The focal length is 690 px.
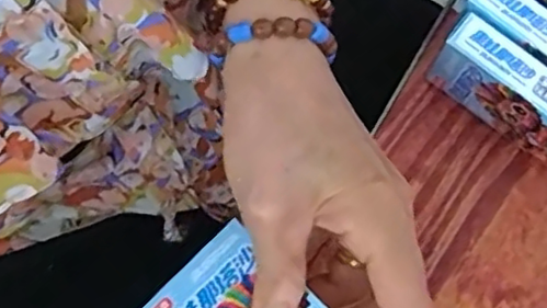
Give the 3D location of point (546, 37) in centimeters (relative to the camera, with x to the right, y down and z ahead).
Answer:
(13.4, -5.7, 32.5)

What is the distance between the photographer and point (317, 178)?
0.854 ft

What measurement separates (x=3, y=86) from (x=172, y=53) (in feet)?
0.215

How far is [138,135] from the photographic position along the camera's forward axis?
38.8 centimetres

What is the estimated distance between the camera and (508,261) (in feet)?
1.229

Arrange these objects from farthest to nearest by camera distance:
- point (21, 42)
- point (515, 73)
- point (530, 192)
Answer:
point (530, 192) > point (515, 73) > point (21, 42)

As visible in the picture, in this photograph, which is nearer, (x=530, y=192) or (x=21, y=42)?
(x=21, y=42)

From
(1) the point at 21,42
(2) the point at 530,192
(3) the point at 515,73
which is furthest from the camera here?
(2) the point at 530,192

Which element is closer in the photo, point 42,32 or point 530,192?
point 42,32

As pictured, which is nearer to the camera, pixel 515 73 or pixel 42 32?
pixel 42 32

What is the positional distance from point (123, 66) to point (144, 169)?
11.6cm

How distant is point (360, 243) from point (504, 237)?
15.5 centimetres

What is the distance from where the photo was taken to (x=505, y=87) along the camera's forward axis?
32.6 centimetres

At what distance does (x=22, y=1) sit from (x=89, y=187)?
0.179 metres

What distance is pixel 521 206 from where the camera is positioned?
1.241ft

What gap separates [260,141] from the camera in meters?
0.268

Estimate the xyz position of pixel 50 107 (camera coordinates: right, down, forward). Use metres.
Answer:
(-0.094, -0.020, 0.298)

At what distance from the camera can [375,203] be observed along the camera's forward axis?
257mm

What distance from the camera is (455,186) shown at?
38.6cm

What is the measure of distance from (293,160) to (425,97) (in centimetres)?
15.8

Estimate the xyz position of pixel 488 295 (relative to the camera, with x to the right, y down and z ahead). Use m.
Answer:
(0.118, 0.077, 0.373)

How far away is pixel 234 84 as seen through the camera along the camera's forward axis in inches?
10.86

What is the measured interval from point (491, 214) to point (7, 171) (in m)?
0.250
